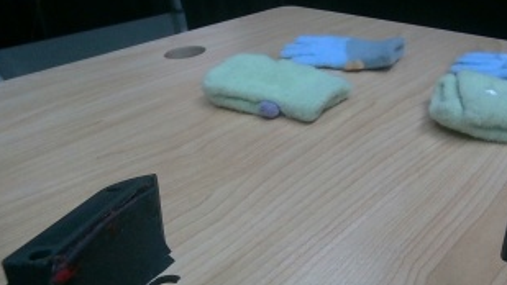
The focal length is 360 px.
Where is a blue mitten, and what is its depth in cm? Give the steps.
Location: (347, 53)
Endpoints: (281, 53), (402, 53)
Span in pixels = 402 − 281 = 121 px
Actual span ≈ 12.8 cm
Depth = focal length × actual span / span in pixels = 360 × 12.8 / 121 = 38.1 cm
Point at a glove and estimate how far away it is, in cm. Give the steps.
Location: (255, 84)
Endpoints: (209, 73), (335, 103)
Span in pixels = √((335 − 209)² + (103 − 73)²) = 130 px
Actual span ≈ 10.8 cm
Depth = focal length × actual span / span in pixels = 360 × 10.8 / 130 = 29.9 cm
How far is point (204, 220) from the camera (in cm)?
18.9
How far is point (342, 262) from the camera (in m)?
0.162
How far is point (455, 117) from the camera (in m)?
0.233
